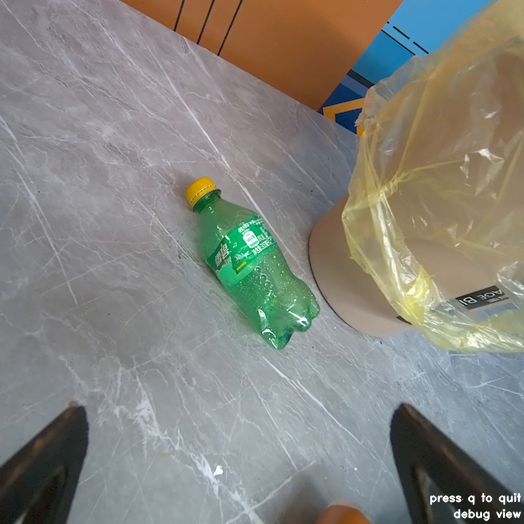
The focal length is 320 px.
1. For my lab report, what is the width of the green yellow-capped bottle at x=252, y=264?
Approx. 6.0 centimetres.
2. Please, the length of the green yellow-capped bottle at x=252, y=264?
Approx. 15.6 centimetres.
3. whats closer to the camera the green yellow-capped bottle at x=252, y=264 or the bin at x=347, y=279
The green yellow-capped bottle.
